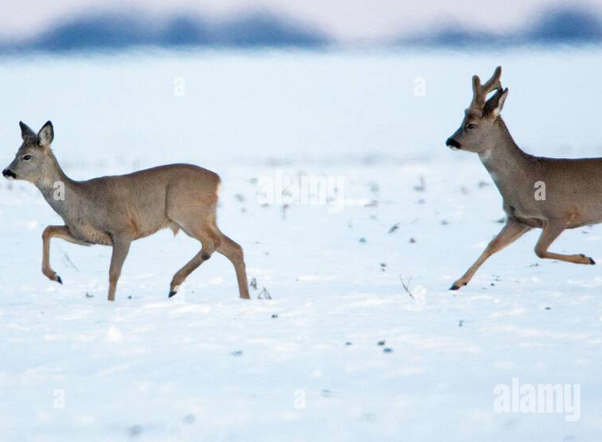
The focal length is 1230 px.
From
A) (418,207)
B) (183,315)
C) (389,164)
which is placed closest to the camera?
(183,315)

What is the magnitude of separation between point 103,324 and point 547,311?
3339 millimetres

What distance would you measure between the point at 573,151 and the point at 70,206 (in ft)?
52.7

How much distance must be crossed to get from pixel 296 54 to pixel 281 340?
937 inches

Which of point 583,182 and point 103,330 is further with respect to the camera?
point 583,182

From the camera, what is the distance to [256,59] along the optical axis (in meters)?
32.2

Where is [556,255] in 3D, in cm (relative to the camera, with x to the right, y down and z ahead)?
(216, 29, 1040)

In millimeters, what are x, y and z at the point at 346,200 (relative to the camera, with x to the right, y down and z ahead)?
(672, -301, 18143)

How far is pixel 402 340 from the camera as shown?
843 cm

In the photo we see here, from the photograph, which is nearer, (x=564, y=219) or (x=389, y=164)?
(x=564, y=219)

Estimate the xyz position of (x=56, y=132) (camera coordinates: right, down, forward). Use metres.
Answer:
(-5.99, -2.17, 30.22)

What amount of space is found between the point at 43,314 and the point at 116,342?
53.7 inches

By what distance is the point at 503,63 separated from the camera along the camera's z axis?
125 ft

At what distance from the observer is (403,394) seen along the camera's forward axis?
7.01m

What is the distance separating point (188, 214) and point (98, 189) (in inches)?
31.4

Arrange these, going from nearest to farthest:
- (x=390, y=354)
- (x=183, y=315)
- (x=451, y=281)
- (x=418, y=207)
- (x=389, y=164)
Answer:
(x=390, y=354) < (x=183, y=315) < (x=451, y=281) < (x=418, y=207) < (x=389, y=164)

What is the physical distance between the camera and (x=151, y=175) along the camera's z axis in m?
10.5

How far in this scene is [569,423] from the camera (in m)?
6.27

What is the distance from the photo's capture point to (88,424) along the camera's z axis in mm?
6360

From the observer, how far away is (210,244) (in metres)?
10.6

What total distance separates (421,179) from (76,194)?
9766 mm

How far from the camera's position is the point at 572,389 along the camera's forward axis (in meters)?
7.03

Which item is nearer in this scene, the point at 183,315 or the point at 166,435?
the point at 166,435
